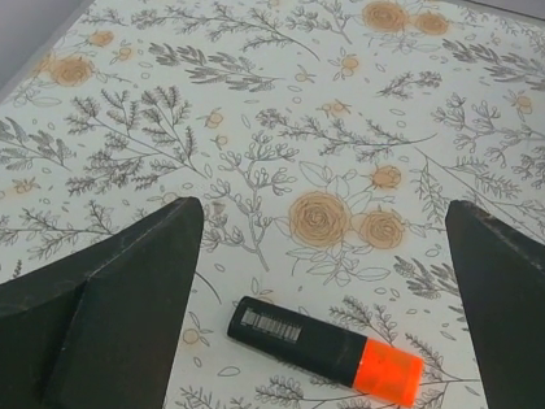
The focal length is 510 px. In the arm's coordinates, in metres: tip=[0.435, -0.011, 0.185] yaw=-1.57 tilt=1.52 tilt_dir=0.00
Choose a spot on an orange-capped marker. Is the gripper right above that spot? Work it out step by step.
Orange-capped marker: at (354, 360)
Spot straight below the gripper: (300, 353)
Gap right in the image ≈ 0.028 m
Gap up in the image ≈ -0.003 m
Image right, in the arm's axes = (cos(yaw), sin(yaw)) = (cos(-1.57), sin(-1.57)) = (0.001, -1.000)
Image up, in the arm's axes = (-sin(yaw), cos(yaw)) = (1.000, 0.001)
Move = gap right × image right + gap up × image up = 0.028 × (0.001, -1.000) + (-0.003) × (1.000, 0.001) = (-0.003, -0.028) m
New position = tip + move = (0.435, -0.011) + (-0.003, -0.028) = (0.432, -0.039) m
Distance to move = √((-0.003)² + (-0.028)²) = 0.028 m
Lined up (within 0.02 m)? 0.028 ≥ 0.02, so no
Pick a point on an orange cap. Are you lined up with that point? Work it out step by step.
Orange cap: at (388, 373)
Spot straight below the gripper: (300, 353)
Gap right in the image ≈ 0.046 m
Gap up in the image ≈ -0.009 m
Image right, in the arm's axes = (cos(yaw), sin(yaw)) = (cos(-1.57), sin(-1.57)) = (0.001, -1.000)
Image up, in the arm's axes = (-sin(yaw), cos(yaw)) = (1.000, 0.001)
Move = gap right × image right + gap up × image up = 0.046 × (0.001, -1.000) + (-0.009) × (1.000, 0.001) = (-0.009, -0.046) m
New position = tip + move = (0.435, -0.011) + (-0.009, -0.046) = (0.426, -0.057) m
Distance to move = √((-0.009)² + (-0.046)²) = 0.047 m
Lined up (within 0.02 m)? 0.047 ≥ 0.02, so no
